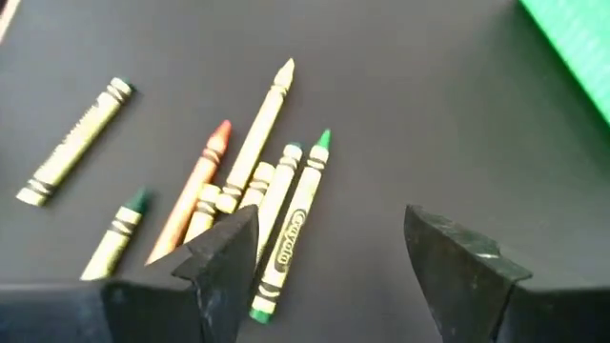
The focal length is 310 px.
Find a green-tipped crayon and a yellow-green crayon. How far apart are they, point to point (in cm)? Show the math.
Green-tipped crayon: at (100, 267), depth: about 13.3 cm
Yellow-green crayon: at (278, 265), depth: about 13.0 cm
Difference in the image plane: about 7.8 cm
Depth difference = 13.3 - 13.0 = 0.3 cm
Distance = sqrt(difference in the image plane^2 + depth difference^2) = sqrt(7.8^2 + 0.3^2) = 7.8 cm
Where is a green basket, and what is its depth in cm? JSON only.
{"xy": [573, 20], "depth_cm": 14.9}
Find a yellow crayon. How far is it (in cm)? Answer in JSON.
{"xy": [259, 131], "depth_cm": 15.7}
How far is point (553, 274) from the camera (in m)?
0.061
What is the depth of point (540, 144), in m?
0.153
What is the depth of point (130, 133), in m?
0.169
